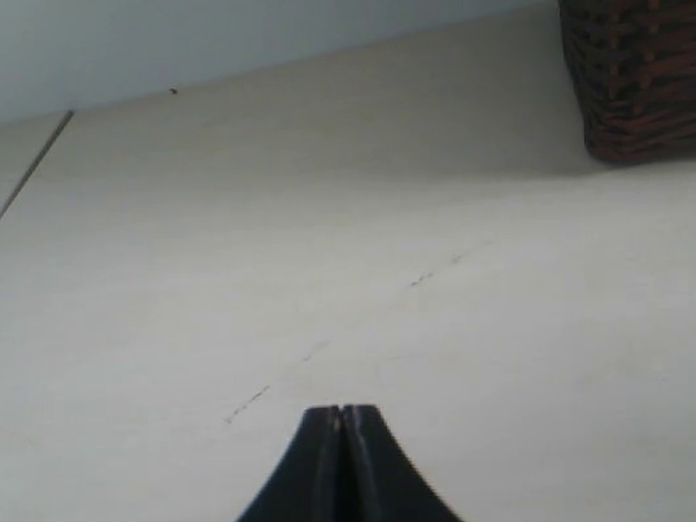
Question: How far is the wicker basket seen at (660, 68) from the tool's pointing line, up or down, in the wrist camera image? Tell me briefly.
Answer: 58 mm up in the tool frame.

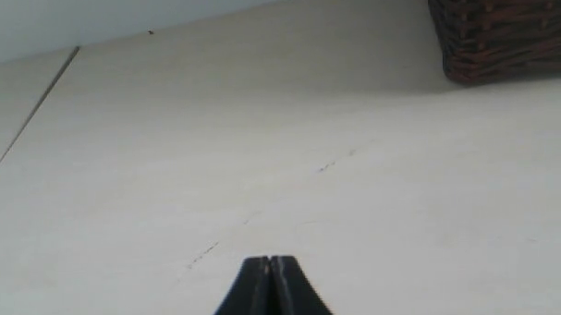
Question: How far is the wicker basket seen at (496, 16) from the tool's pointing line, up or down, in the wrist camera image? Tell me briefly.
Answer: 58 mm up in the tool frame.

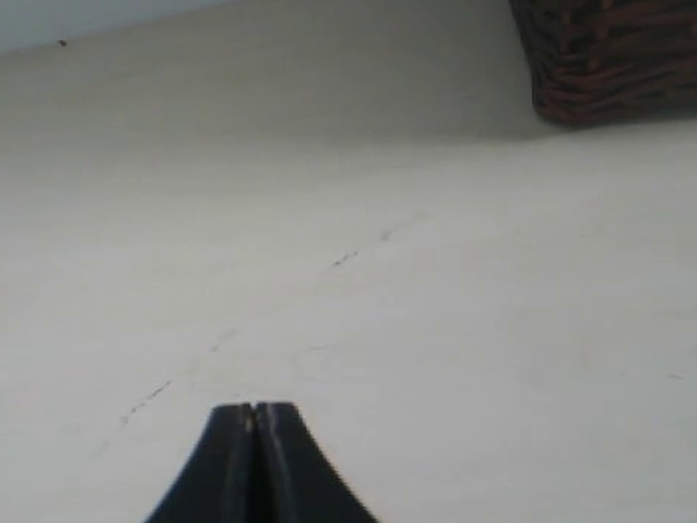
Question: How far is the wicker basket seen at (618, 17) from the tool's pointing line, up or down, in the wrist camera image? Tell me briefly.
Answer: 58 mm up in the tool frame.

